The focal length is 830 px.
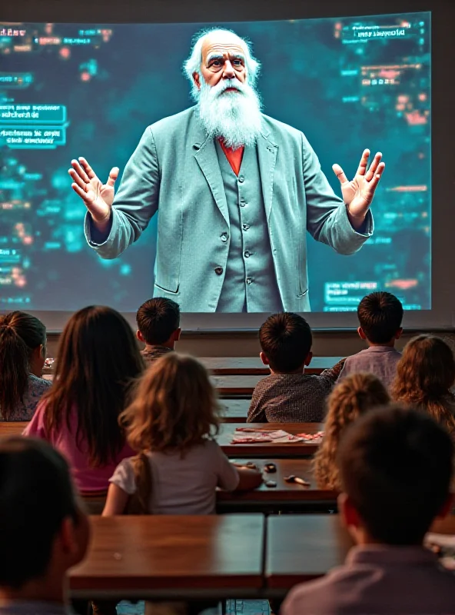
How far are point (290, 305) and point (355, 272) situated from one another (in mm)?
517

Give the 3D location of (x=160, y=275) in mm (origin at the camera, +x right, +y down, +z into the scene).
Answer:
(-485, -230, 5973)

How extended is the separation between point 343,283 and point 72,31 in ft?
8.63

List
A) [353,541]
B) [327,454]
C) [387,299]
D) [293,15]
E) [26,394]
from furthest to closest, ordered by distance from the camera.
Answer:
1. [293,15]
2. [387,299]
3. [26,394]
4. [327,454]
5. [353,541]

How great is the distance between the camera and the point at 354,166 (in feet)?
19.2

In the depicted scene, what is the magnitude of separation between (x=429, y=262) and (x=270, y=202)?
1207mm

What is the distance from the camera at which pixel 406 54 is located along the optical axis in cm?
573

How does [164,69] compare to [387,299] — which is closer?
[387,299]

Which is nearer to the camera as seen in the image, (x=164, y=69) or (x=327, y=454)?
(x=327, y=454)

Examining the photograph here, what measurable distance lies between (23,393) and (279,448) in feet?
3.54

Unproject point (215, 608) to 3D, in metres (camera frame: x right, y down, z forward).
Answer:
(-0.04, 1.06, 2.92)

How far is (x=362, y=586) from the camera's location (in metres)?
1.10

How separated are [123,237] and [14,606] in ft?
16.3

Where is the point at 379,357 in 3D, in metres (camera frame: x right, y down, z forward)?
(0.65, 0.21, 3.55)

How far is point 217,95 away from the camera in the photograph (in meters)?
5.82

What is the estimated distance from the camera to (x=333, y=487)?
2141mm

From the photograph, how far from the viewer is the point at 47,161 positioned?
5961 mm

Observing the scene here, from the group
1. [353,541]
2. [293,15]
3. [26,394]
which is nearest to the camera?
[353,541]

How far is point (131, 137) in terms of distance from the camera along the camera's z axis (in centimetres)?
594

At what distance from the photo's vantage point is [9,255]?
6.03 m

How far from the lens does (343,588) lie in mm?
1103

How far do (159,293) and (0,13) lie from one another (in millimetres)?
2303
